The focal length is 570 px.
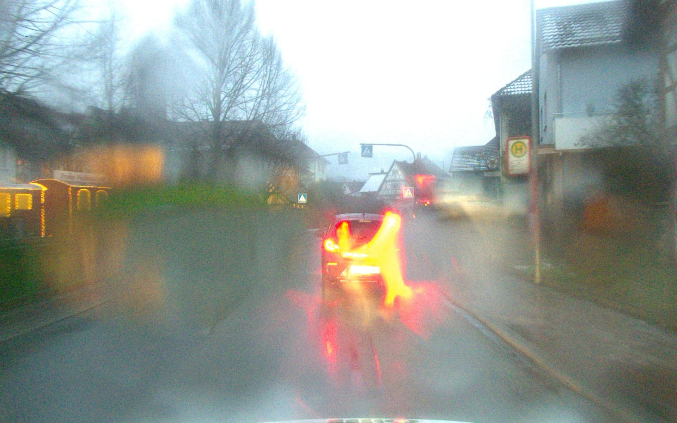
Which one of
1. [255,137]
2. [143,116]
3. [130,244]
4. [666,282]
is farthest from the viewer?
[255,137]

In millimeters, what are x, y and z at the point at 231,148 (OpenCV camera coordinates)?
(-4975, -2516, 25263)

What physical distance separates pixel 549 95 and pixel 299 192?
30893 millimetres

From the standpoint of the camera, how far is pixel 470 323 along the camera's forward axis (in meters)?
8.16

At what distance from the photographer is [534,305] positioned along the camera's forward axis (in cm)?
906

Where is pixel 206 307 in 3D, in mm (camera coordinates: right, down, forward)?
(-2123, 1464, 8761)

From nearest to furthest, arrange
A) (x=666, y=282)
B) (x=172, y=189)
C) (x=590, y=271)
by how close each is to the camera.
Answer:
(x=666, y=282) → (x=590, y=271) → (x=172, y=189)

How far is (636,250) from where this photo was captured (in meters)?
12.9

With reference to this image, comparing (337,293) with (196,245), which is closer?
(337,293)

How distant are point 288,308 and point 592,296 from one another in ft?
16.4

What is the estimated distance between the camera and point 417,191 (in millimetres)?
41032

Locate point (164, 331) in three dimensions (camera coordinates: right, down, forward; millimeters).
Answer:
(-2268, 1479, 7180)

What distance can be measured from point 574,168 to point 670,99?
9.43 m

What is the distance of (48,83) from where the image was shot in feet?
42.5

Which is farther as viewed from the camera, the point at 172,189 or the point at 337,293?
the point at 172,189

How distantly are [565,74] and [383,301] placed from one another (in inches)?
537

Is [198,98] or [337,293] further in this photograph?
[198,98]

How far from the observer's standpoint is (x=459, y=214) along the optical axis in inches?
983

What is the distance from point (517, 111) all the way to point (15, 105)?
92.3 feet

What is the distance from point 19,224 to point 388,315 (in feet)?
38.4

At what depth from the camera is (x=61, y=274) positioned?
9510mm

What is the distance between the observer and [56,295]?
9.41m

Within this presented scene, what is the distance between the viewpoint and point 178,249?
1642 centimetres
